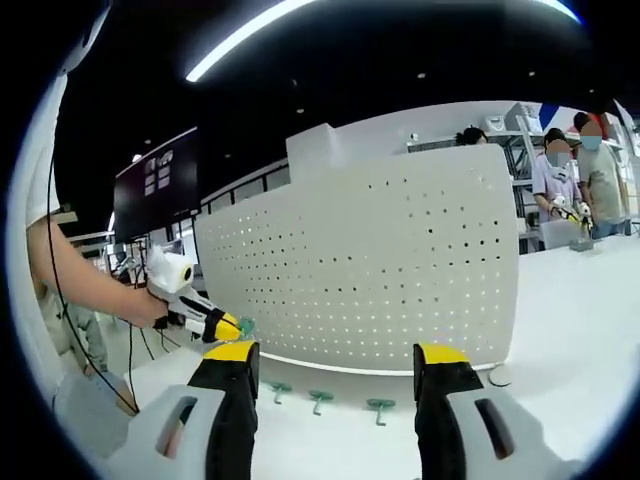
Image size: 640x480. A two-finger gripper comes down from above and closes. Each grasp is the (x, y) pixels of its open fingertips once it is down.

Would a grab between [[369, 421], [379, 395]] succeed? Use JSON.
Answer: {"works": true}

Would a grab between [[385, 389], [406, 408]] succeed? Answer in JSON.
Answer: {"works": false, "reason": "slips"}

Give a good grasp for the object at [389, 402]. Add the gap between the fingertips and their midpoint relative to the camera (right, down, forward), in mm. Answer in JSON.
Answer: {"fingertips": [[379, 397], [382, 419]], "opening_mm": 51, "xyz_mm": [75, 248, 246]}

